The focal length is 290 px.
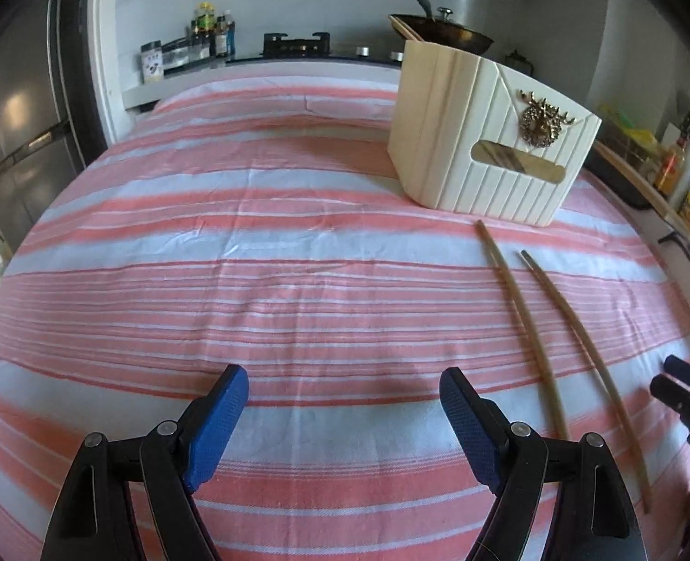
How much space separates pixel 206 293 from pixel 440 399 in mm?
128

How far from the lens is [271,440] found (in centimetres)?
9.7

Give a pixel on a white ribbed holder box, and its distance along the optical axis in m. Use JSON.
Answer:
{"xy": [484, 141], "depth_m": 0.163}

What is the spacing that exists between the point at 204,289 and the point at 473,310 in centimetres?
14.9

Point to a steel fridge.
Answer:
(20,126)

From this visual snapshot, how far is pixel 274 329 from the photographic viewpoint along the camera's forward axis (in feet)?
0.432

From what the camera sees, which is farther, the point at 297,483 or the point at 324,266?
the point at 324,266

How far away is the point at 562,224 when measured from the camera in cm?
23.2

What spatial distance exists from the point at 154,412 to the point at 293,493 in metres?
0.069

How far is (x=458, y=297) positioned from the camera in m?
0.154

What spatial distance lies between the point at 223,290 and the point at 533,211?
24.5 cm

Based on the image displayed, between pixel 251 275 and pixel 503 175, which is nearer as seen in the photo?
pixel 251 275

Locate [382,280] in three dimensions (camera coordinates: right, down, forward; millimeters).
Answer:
(20, 0, 157)

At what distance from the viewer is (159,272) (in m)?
0.146

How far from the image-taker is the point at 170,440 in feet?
0.198

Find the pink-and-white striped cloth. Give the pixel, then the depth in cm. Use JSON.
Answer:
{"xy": [251, 275], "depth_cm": 15.1}

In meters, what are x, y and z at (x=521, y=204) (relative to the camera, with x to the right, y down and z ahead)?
(0.147, -0.065, 0.201)

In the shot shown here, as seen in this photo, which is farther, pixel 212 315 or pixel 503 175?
pixel 503 175

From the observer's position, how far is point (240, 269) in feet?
0.501

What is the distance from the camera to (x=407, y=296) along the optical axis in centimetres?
15.1
